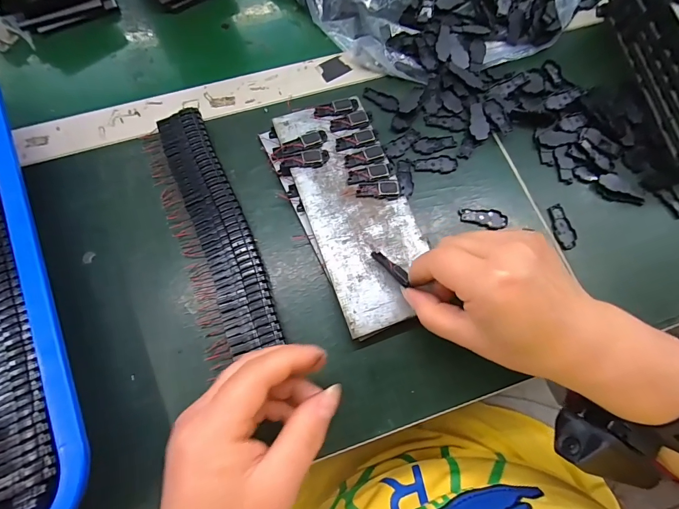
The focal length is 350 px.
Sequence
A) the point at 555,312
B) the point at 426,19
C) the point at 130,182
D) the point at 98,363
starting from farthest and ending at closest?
the point at 426,19
the point at 130,182
the point at 98,363
the point at 555,312

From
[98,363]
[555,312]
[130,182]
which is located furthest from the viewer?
[130,182]

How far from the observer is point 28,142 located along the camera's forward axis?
312 millimetres

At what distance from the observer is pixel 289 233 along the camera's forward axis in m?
0.29

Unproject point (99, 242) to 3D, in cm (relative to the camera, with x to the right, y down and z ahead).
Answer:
(-19.4, -1.0, 28.5)

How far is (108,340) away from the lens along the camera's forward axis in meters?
0.26

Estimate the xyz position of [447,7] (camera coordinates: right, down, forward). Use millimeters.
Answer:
(113, -259, 369)

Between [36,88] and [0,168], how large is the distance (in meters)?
0.14

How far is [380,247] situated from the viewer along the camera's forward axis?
27.1cm

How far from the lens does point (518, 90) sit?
1.099 feet

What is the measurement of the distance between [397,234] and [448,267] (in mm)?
76

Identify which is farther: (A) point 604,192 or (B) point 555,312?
(A) point 604,192

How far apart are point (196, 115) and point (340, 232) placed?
6.57 inches

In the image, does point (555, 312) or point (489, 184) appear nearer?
point (555, 312)

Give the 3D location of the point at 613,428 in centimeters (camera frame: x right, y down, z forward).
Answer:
(16.8, 10.6, 21.6)

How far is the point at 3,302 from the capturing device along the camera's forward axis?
9.29 inches

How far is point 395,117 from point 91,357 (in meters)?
0.31

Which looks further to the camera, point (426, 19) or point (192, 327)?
point (426, 19)

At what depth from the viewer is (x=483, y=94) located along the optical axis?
0.34 meters

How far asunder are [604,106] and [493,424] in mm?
325

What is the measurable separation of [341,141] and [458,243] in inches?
5.50

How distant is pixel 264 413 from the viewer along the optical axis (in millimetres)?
217

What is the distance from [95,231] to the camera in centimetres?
28.8
